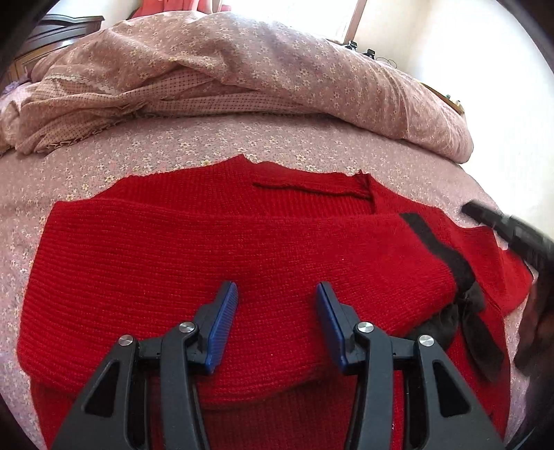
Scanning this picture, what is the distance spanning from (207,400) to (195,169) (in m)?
0.177

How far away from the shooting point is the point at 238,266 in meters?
0.122

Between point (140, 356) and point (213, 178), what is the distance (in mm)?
150

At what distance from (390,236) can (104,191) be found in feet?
0.823

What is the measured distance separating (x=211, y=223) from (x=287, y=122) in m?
0.257

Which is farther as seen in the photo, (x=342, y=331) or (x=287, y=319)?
(x=287, y=319)

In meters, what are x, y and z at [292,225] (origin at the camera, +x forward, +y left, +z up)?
(0.150, -0.010, 0.005)

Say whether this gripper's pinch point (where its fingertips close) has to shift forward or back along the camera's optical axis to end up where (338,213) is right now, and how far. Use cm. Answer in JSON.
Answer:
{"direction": "forward", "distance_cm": 5.4}

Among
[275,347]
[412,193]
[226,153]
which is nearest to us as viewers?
[275,347]

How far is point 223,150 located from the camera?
8.92 inches

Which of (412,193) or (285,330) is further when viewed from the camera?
(412,193)

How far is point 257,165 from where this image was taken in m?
0.202

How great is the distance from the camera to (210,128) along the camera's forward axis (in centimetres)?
25.5

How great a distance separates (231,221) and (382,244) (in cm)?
11.9

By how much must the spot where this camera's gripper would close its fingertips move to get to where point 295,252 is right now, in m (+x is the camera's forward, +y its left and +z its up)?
(0.006, -0.012, 0.022)

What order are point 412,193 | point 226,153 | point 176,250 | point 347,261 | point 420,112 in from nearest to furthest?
1. point 176,250
2. point 347,261
3. point 226,153
4. point 412,193
5. point 420,112

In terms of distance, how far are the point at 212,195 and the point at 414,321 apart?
17.6 centimetres

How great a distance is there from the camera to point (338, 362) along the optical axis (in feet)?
0.225

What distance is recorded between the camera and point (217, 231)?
135 millimetres

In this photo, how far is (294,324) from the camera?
0.344ft

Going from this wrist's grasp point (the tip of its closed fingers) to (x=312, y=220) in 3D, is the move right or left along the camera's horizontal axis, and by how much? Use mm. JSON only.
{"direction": "right", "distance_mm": 27}

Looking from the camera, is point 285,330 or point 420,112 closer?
point 285,330

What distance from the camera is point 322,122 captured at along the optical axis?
35.0cm

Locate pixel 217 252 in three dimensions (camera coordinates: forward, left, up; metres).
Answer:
(0.125, 0.036, -0.012)

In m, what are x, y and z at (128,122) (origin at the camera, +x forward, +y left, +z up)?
(0.242, 0.237, 0.176)

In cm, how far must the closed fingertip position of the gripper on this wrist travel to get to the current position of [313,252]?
3.4

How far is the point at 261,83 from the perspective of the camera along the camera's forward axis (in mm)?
249
